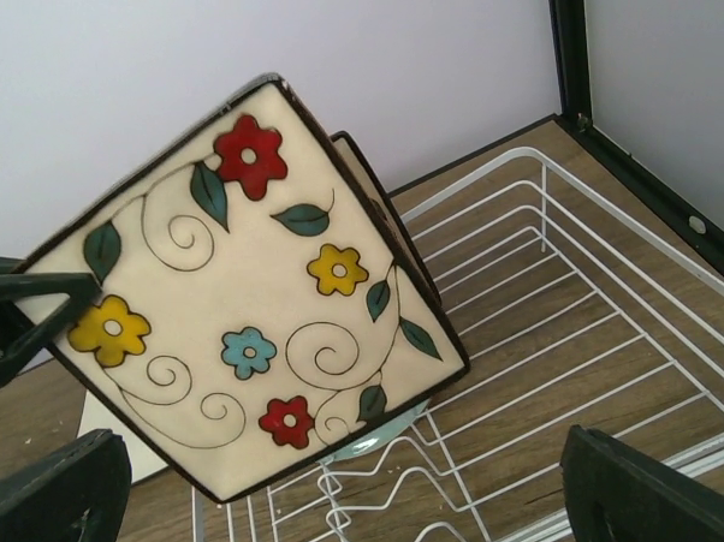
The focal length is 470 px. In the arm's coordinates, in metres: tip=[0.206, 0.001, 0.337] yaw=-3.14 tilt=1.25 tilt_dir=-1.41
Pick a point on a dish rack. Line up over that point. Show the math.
Dish rack: at (461, 498)
Spot straight below the gripper: below the image
Offset right in the image ≈ -0.041 m
Offset up in the image ≈ 0.108 m
Image right, in the arm's axes = (cos(yaw), sin(yaw)) = (cos(-3.14), sin(-3.14)) = (-1.000, -0.002)
Image up, in the arm's axes = (-sin(yaw), cos(yaw)) = (0.002, -1.000)
Move = offset right * image right + offset up * image up = -0.041 * (-1.000, -0.002) + 0.108 * (0.002, -1.000) = (0.041, -0.108) m
Goal = tip + move = (0.206, 0.001) + (0.041, -0.108) = (0.247, -0.107) m
Length of the move = sqrt(0.041^2 + (-0.108)^2) = 0.116 m
Lined up before the move (within 0.02 m)? 0.116 >= 0.02, so no
